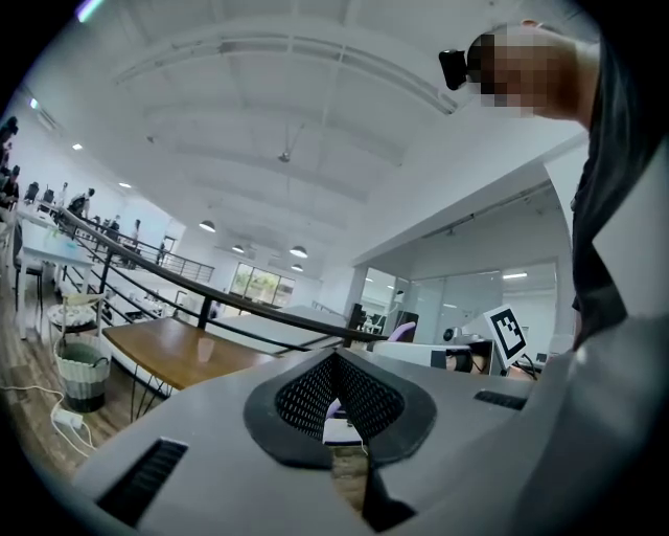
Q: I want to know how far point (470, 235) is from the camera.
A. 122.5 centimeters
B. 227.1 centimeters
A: B
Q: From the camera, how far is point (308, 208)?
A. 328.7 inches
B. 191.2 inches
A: B
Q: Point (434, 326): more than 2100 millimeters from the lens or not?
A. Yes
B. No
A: A
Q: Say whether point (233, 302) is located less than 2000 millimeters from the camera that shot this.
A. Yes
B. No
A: A
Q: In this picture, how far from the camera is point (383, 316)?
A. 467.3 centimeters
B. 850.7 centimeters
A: A
